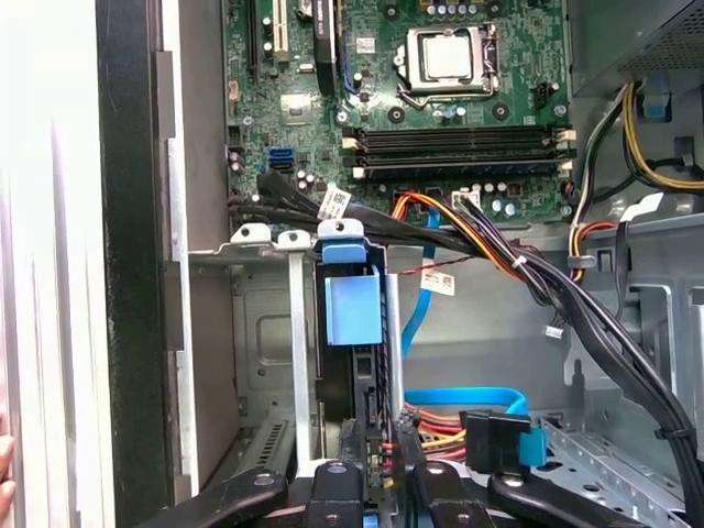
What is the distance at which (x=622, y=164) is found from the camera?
318mm

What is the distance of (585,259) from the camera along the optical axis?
279 millimetres

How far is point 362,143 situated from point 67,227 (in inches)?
8.95

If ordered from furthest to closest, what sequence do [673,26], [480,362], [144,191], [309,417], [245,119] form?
[480,362], [245,119], [673,26], [309,417], [144,191]

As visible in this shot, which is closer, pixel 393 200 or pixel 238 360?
pixel 393 200

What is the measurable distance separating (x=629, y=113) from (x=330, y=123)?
0.20 metres

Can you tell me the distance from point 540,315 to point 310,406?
0.22 m

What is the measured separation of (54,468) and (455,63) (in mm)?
416

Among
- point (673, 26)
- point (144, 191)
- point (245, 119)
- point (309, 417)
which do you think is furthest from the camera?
point (245, 119)

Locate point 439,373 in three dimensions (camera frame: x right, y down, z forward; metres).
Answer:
(0.066, 0.077, 0.325)

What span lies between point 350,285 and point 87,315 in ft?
0.82

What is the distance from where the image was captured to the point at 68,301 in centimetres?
32.2

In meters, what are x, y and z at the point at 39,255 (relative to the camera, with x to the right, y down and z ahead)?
(-0.233, -0.011, 0.322)

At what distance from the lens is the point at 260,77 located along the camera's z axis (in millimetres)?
306

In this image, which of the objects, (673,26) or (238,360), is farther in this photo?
(238,360)

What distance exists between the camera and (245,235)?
0.17 m

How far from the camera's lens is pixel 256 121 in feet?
1.00

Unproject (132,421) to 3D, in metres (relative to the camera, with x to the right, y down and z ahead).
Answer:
(-0.074, 0.052, 0.147)

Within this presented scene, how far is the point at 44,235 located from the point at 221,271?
14.8 centimetres

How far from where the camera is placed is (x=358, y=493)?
9.7cm

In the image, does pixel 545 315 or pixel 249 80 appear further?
pixel 545 315

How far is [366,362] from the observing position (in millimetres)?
172

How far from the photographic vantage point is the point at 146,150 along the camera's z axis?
0.15 metres
